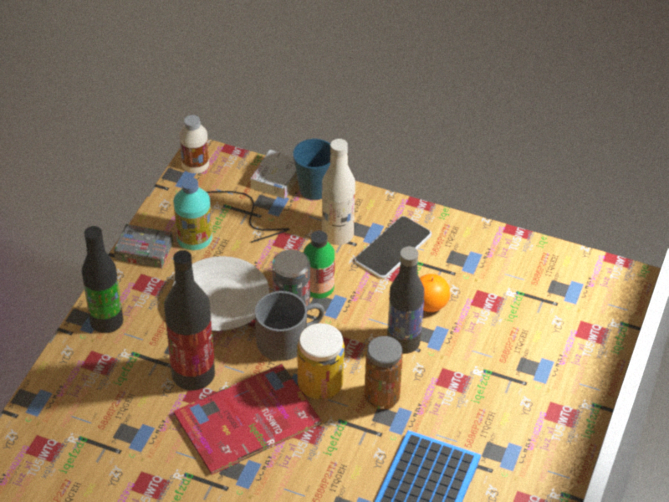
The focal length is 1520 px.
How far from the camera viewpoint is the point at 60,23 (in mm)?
4323

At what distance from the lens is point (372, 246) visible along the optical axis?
2.842 meters

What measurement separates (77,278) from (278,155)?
0.896 m

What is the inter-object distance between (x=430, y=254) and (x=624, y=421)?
2.745 feet

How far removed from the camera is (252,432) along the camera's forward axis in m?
2.551

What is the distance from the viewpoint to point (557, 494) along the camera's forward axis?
2484 mm

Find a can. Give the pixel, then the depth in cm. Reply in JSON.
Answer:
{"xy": [292, 274], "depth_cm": 264.2}

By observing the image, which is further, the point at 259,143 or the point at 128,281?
the point at 259,143

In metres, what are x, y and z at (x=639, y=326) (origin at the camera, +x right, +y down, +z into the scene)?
(0.547, 0.136, 2.728)

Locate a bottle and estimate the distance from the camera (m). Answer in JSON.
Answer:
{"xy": [320, 265], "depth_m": 2.699}

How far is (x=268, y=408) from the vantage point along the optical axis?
8.479ft

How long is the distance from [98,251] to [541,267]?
32.46 inches

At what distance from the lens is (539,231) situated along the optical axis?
379.0cm

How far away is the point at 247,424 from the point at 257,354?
160 millimetres

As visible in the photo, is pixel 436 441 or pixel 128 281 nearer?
pixel 436 441

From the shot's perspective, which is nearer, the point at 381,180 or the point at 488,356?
the point at 488,356

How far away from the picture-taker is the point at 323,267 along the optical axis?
2704 millimetres

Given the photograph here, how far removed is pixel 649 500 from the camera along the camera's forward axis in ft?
10.682

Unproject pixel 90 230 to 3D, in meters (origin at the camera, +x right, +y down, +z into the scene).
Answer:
(-0.410, -0.034, 2.557)
